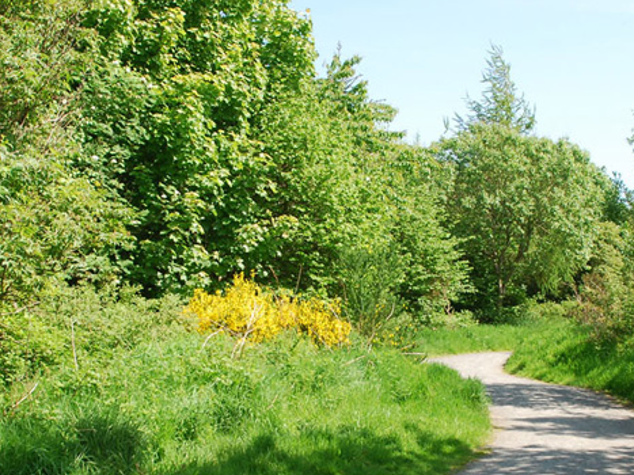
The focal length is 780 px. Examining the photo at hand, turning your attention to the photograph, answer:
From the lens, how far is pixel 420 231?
27.6 m

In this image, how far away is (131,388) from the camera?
8491 millimetres

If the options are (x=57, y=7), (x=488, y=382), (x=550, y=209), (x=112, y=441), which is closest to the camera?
(x=112, y=441)

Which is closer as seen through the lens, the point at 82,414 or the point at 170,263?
the point at 82,414

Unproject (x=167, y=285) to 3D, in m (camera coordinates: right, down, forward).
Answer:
(-2.81, 0.92, 14.93)

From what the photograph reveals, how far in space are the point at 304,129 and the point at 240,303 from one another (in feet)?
22.4

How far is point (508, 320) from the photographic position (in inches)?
1472

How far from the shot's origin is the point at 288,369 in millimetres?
10675

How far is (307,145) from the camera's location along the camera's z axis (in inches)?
735

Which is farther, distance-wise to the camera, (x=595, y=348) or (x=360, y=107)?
(x=360, y=107)

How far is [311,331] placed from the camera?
13588mm

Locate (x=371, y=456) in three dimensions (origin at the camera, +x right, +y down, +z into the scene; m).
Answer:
(0.60, 2.39, 8.43)

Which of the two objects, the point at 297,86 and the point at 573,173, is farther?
the point at 573,173

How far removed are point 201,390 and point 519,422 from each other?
18.2ft

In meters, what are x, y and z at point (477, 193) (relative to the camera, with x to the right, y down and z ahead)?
(8.18, -2.23, 39.65)

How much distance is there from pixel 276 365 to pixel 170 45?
8.13m

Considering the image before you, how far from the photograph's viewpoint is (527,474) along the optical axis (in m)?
8.25

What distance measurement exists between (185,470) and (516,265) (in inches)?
1357

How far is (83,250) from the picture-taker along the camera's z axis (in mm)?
10126

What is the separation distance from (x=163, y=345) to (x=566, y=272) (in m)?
33.2

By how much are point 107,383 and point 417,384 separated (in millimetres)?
5475

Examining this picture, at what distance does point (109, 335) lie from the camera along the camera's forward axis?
995 centimetres

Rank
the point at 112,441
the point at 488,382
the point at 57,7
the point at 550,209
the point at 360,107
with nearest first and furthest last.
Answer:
the point at 112,441 < the point at 57,7 < the point at 488,382 < the point at 360,107 < the point at 550,209
